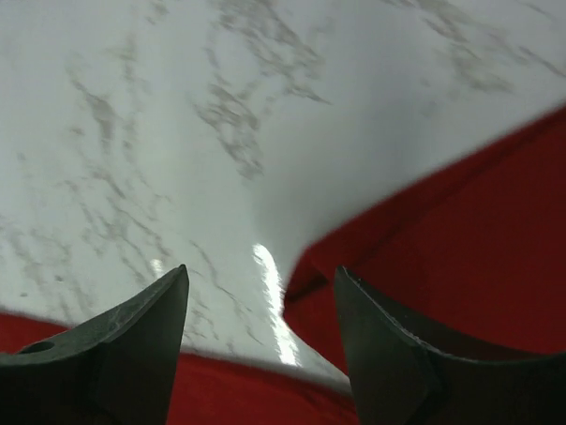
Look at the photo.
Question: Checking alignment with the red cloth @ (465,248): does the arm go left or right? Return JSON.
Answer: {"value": "right"}

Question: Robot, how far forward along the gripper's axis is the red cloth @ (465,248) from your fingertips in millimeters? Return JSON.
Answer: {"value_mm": 14}

